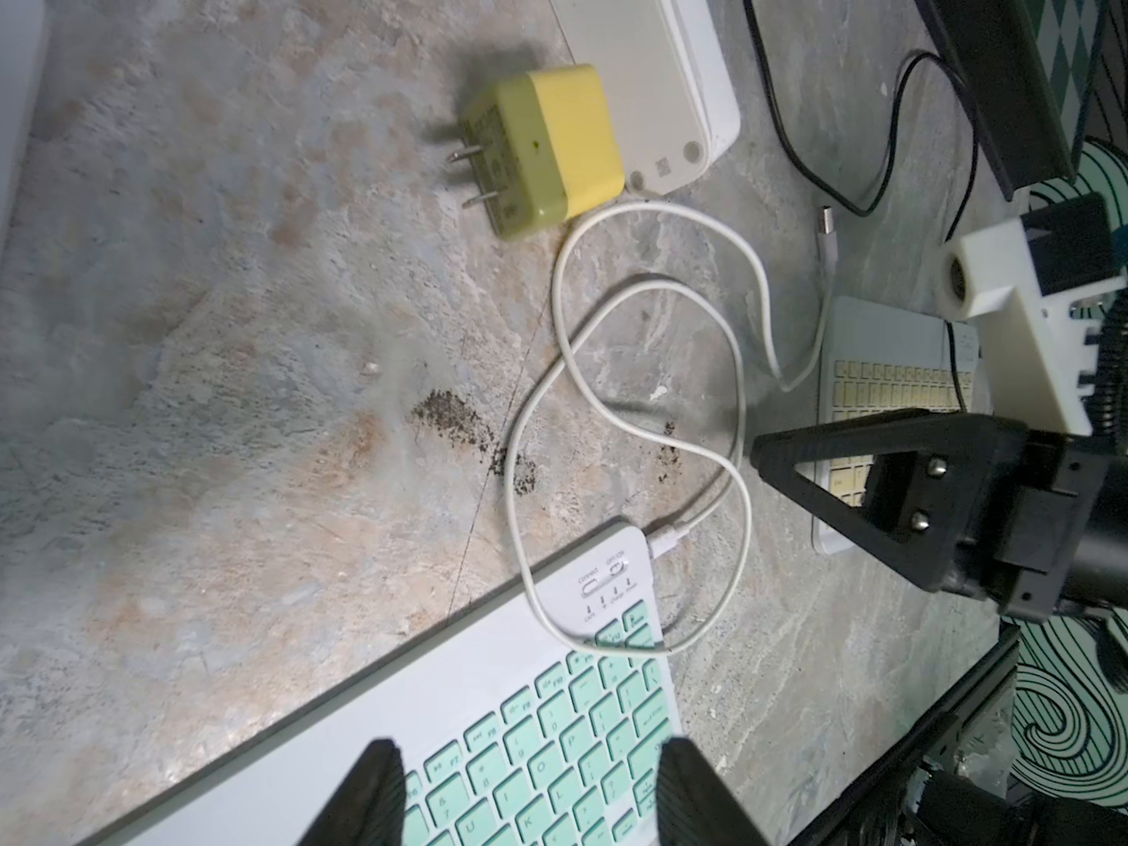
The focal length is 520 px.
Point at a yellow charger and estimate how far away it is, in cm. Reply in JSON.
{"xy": [539, 148], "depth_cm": 16.5}
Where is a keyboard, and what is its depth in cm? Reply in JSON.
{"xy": [529, 728], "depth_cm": 20.9}
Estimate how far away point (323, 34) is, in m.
0.151
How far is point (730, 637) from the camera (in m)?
0.284
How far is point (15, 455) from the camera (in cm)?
12.2
